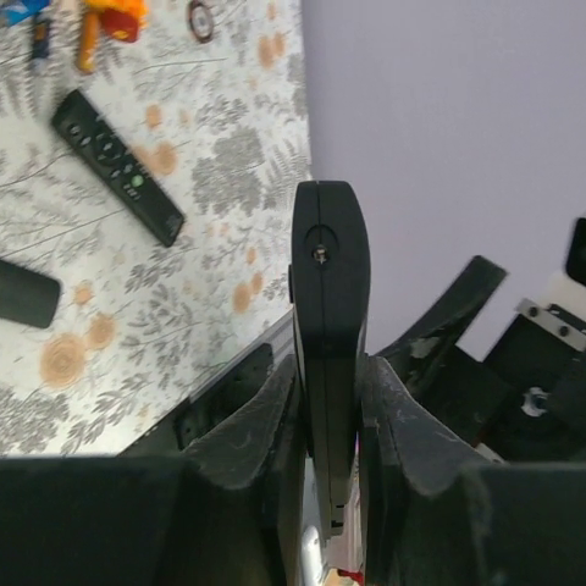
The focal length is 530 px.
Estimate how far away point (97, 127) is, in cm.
39.8
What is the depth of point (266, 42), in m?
0.649
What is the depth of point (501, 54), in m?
0.683
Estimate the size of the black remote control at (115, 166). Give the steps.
Actual size ≈ 14.9 cm
Edge pixels: (61, 103), (176, 237)
Size in pixels = sqrt((176 - 61)^2 + (237 - 103)^2) = 177 px
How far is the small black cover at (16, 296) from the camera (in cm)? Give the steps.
Actual size ≈ 3.7 cm
Edge pixels: (10, 320), (24, 267)
Size in pixels = sqrt((24 - 10)^2 + (320 - 267)^2) = 55 px
Distance from the camera = focal length * actual size / size in pixels = 530 * 3.7 / 55 = 35.7 cm
